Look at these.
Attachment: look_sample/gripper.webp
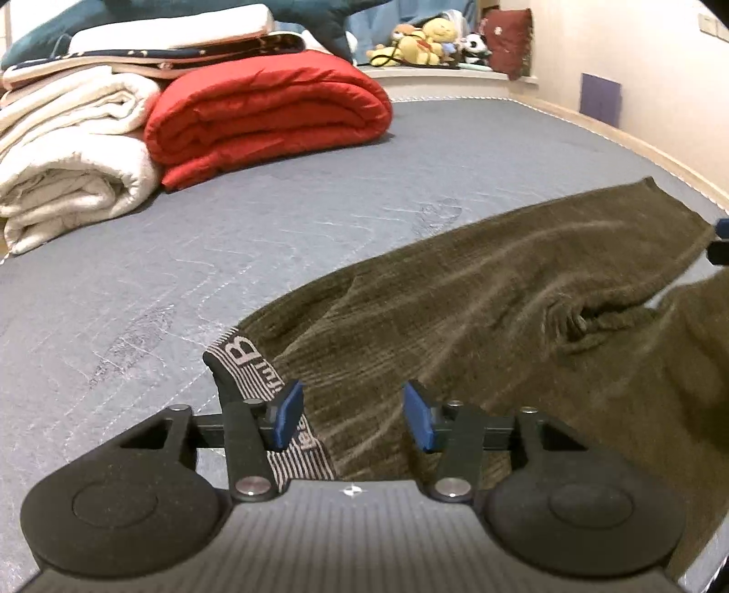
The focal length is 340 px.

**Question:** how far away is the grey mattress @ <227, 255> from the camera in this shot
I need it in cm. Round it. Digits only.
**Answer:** 44

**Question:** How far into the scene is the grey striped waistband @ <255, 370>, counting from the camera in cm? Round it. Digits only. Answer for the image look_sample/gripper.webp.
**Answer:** 25

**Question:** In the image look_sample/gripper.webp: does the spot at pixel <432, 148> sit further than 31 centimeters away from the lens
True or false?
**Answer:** True.

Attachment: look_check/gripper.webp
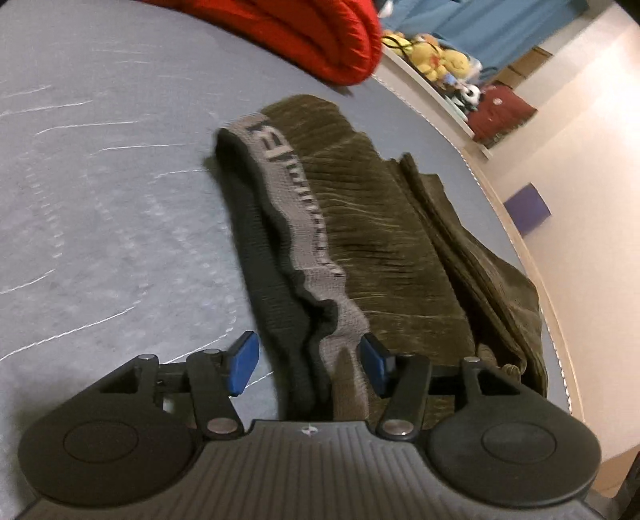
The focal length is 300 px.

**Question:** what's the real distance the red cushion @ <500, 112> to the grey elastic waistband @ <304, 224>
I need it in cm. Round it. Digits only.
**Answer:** 149

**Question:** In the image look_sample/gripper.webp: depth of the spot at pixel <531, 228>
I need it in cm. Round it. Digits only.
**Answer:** 40

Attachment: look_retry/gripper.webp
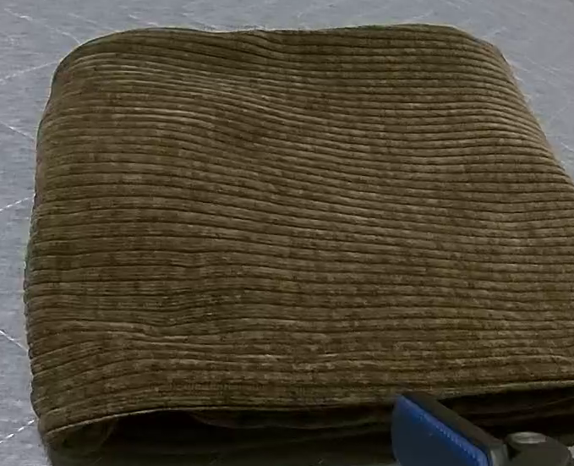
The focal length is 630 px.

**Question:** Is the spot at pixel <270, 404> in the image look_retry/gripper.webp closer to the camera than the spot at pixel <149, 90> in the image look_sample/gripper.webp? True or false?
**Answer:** True.

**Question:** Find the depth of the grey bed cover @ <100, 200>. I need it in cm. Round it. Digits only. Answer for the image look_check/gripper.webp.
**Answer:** 14

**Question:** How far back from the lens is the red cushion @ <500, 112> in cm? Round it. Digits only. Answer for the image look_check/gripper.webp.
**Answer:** 111

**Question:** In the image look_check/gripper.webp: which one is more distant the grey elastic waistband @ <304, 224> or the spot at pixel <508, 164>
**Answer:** spot at pixel <508, 164>

